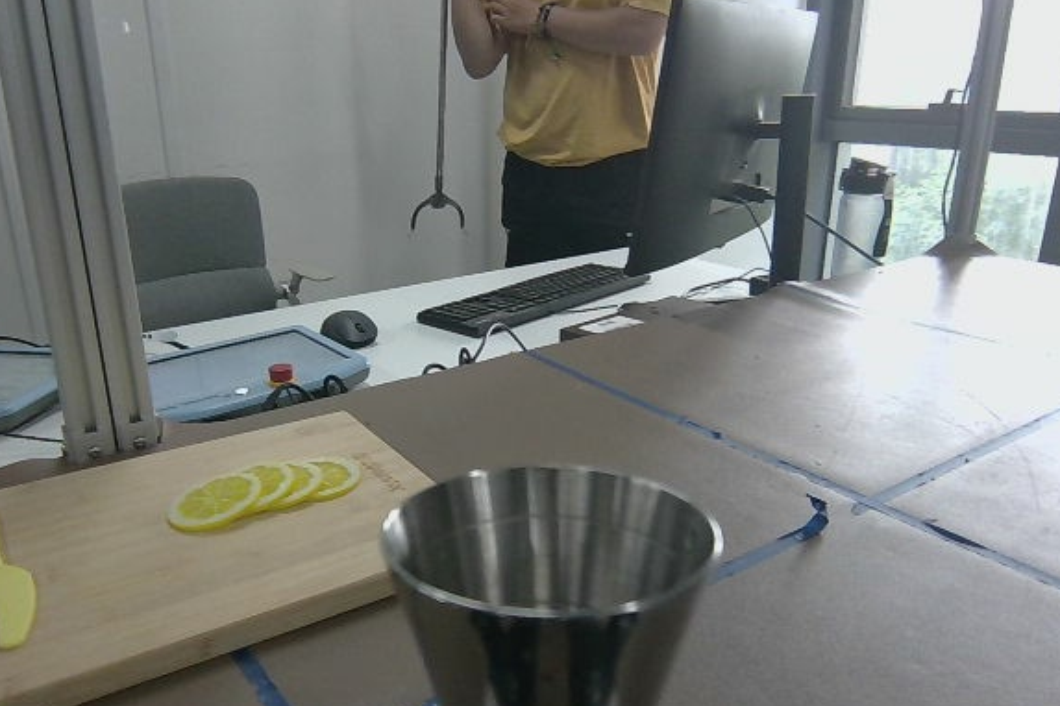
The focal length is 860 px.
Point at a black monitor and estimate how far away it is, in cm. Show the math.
Location: (733, 58)
Edges: (702, 254), (745, 5)
Apparent size = sqrt((745 - 702)^2 + (254 - 5)^2) = 253 px
Actual size ≈ 31.1 cm
Depth = focal length * actual size / apparent size = 860 * 31.1 / 253 = 105.7 cm
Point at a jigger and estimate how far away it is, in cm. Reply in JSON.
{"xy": [557, 631], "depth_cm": 17.6}
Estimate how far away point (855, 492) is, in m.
0.587
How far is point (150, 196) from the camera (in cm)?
212.7
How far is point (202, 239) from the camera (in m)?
2.230
